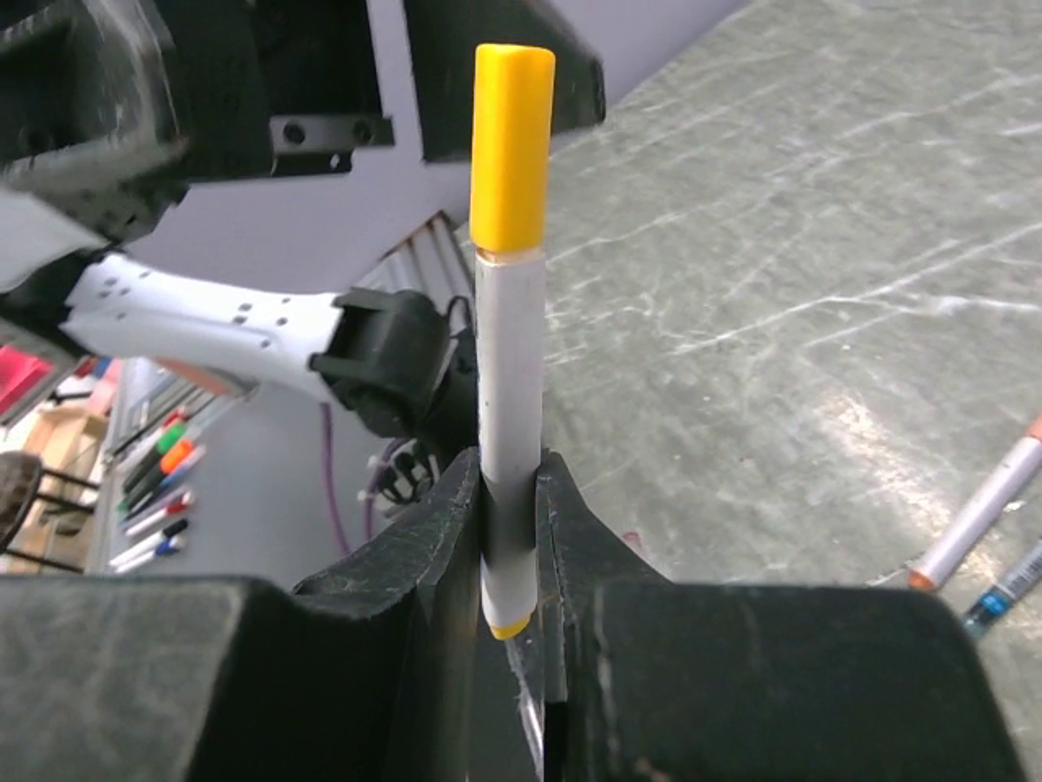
> How long is the yellow cap near (x=515, y=74) at its longest point?
a) 3 centimeters
b) 1 centimeter
c) 2 centimeters
a
